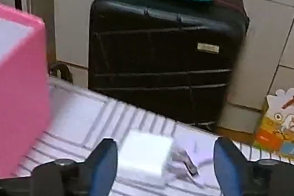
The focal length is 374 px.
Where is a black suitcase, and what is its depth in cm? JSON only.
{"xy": [164, 58], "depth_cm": 85.3}
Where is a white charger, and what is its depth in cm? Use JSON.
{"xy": [147, 157], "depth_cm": 29.3}
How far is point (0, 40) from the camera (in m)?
0.298
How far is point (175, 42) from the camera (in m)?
0.829
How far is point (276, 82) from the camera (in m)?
1.104
